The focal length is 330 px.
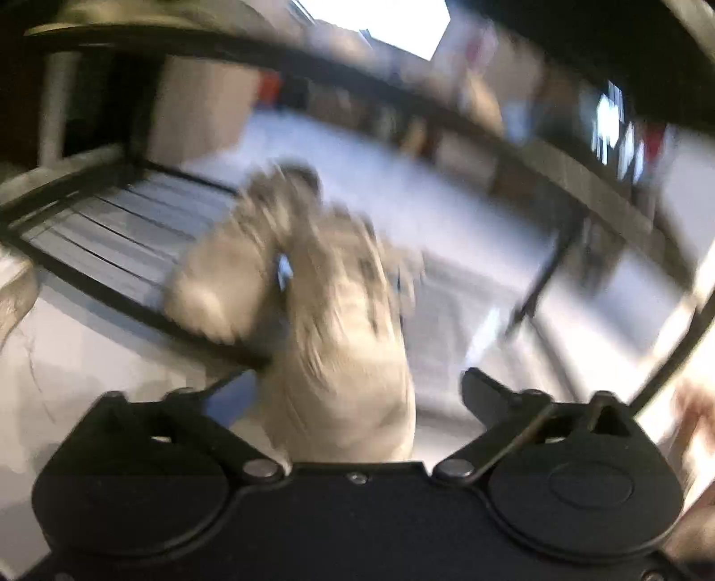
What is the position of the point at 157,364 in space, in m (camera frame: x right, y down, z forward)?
(-0.175, 0.056, 0.245)

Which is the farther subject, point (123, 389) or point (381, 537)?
point (123, 389)

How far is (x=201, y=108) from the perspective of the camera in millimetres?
577

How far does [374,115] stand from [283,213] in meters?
2.590

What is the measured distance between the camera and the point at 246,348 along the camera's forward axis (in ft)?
0.766

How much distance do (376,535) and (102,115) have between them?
609mm

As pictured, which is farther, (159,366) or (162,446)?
(159,366)

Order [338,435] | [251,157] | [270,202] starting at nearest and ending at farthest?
[338,435]
[270,202]
[251,157]

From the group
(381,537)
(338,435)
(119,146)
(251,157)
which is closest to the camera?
(381,537)

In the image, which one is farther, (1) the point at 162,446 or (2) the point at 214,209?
(2) the point at 214,209

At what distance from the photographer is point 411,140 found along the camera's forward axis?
249.4 centimetres

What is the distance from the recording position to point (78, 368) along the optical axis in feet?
0.656

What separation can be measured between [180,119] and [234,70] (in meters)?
0.222

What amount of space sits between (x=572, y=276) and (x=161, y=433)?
1467 millimetres

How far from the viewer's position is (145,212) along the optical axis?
420 mm

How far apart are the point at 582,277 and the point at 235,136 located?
1364mm

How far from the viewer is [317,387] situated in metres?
0.137

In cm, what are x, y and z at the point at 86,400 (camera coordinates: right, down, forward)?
(-21.4, 7.9, 18.4)

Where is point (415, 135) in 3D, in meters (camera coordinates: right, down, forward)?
(0.443, -1.344, 2.475)

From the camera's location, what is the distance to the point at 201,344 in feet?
0.750

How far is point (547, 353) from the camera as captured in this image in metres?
0.427

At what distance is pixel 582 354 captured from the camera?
0.612 meters

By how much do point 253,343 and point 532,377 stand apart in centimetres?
40.1
